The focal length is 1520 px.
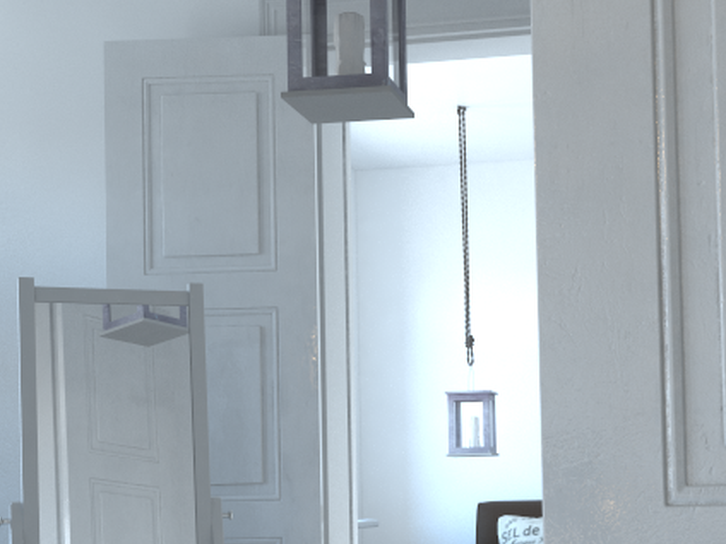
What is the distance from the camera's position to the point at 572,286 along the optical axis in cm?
150

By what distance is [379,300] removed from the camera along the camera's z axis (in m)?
9.02

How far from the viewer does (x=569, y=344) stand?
1494 mm

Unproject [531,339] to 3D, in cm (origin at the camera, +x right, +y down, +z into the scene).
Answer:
(97, 39, 872)

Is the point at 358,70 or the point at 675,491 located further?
the point at 358,70

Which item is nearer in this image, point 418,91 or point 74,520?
point 74,520

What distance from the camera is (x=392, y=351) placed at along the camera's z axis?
896 centimetres

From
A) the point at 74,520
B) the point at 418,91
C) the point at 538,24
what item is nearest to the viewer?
the point at 538,24

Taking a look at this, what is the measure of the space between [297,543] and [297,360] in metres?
0.57

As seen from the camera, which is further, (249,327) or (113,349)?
(249,327)

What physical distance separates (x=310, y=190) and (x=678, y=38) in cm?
338

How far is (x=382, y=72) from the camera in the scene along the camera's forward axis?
3.14 m

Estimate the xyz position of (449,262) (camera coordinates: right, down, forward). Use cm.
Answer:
(51, -5, 892)

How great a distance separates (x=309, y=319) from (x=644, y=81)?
3.34 m

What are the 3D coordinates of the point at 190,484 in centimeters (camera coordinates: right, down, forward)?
(-47, 58, 418)

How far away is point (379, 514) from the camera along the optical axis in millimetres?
8848

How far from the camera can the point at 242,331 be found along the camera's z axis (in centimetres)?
482

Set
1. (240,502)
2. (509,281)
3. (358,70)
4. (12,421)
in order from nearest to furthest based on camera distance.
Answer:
(358,70), (240,502), (12,421), (509,281)

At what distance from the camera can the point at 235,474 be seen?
4762 millimetres

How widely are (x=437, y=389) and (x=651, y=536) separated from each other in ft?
24.3

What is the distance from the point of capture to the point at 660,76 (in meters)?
1.51

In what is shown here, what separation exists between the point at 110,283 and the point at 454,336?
13.7 feet

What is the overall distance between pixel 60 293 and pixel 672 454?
116 inches
